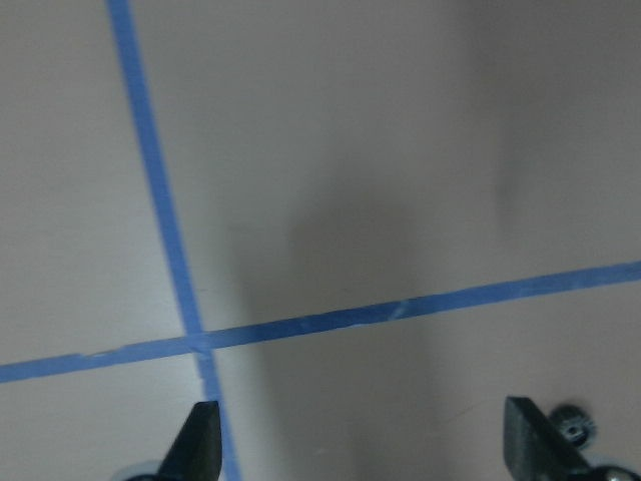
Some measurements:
Depth reading at point column 335, row 181?
Approximately 22 centimetres
Depth reading at point column 276, row 347?
Approximately 24 centimetres
Depth reading at point column 413, row 331?
Approximately 23 centimetres
Depth reading at point column 373, row 249?
Approximately 22 centimetres
Depth reading at point column 241, row 202?
Approximately 22 centimetres
